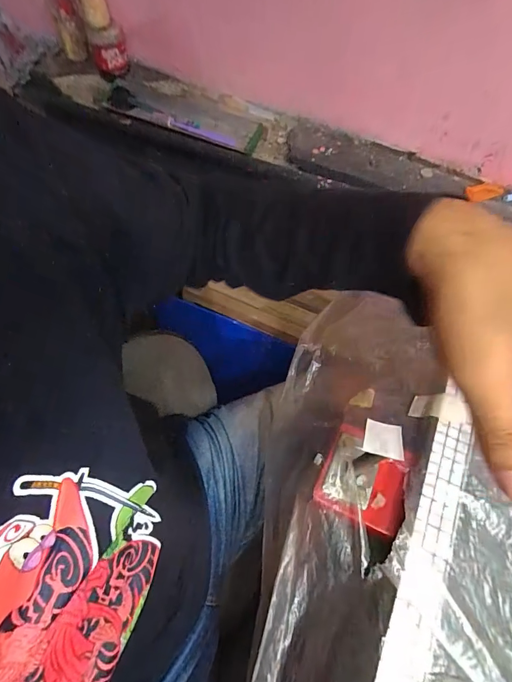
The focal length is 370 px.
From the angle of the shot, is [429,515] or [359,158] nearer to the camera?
[429,515]

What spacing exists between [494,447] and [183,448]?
40.1 cm

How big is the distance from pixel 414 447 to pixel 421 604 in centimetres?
12.0

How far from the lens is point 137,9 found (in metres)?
0.88

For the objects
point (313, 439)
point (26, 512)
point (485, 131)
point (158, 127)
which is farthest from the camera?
point (158, 127)

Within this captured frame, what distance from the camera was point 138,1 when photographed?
873 millimetres

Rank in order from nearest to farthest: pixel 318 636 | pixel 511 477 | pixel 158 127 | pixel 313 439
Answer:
pixel 511 477, pixel 318 636, pixel 313 439, pixel 158 127

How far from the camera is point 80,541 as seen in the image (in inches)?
10.67

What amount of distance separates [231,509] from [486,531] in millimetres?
291

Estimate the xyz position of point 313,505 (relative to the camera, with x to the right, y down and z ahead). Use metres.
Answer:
(0.049, 0.144, 0.324)

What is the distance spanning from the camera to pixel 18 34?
3.059 feet

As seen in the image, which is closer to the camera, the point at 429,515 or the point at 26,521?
the point at 26,521

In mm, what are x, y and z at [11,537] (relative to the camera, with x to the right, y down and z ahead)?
(-155, 124, 227)

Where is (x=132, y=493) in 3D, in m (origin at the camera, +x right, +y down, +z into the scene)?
(-0.101, 0.125, 0.297)

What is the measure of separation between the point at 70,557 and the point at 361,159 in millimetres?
784

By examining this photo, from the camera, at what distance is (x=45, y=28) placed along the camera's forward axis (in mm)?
877

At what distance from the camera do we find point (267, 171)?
2.517 feet

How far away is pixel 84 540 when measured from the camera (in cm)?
27.3

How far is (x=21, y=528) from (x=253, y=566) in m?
0.32

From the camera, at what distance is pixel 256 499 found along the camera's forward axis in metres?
0.51

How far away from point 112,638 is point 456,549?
280 mm

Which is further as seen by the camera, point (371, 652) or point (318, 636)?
point (318, 636)

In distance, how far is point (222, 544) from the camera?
0.46 metres
